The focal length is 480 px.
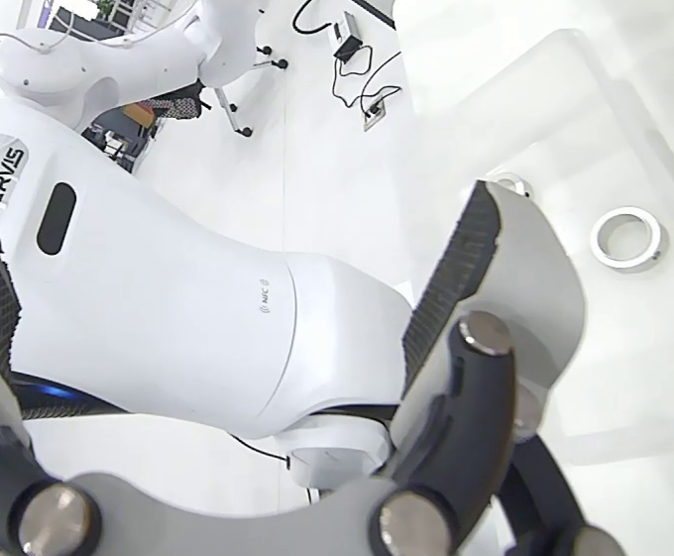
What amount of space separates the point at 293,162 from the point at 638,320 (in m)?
2.012

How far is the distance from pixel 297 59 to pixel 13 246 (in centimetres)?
253.7

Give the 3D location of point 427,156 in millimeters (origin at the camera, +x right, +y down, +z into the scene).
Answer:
(91, -129, 523)

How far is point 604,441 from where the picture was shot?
0.392 meters

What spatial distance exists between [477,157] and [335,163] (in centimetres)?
146.2

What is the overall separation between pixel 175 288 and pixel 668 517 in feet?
1.302

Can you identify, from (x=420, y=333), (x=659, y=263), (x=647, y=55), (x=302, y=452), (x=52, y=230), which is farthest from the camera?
(x=302, y=452)

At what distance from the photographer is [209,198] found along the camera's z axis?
3039mm

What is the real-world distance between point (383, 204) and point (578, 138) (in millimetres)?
1192

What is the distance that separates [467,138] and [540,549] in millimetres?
480

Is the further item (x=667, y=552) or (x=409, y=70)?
(x=409, y=70)

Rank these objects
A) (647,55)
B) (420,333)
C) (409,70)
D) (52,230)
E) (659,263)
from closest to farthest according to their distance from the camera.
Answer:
1. (420,333)
2. (52,230)
3. (659,263)
4. (647,55)
5. (409,70)

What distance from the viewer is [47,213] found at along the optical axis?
34.6cm

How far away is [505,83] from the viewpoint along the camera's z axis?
16.98 inches

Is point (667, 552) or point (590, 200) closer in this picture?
point (667, 552)

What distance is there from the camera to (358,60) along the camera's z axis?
2022 millimetres

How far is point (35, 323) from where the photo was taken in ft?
1.112

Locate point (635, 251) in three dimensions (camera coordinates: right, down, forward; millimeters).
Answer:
(227, -21, 408)

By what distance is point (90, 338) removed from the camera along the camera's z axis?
375 millimetres

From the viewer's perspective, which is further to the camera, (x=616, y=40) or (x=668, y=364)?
(x=616, y=40)

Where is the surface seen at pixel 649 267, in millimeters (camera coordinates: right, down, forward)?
(230, -8, 398)

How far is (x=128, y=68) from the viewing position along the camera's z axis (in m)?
0.517

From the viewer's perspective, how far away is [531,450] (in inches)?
3.49
